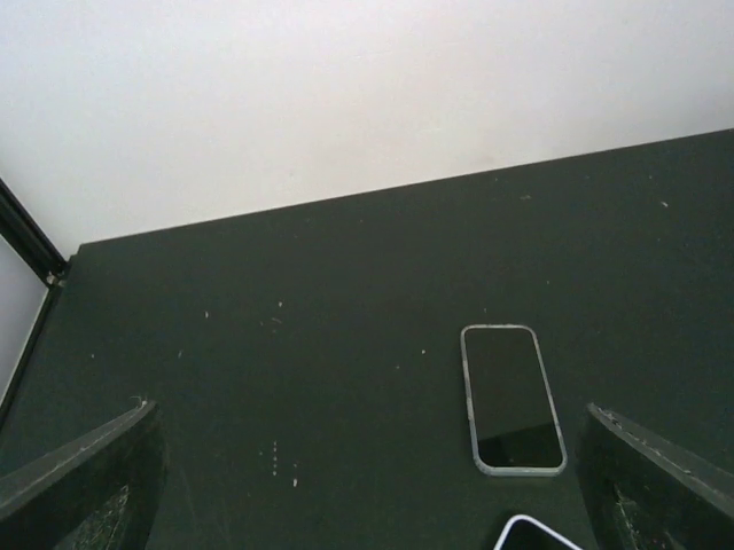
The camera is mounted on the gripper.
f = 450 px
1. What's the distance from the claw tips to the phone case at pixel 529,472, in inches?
12.8
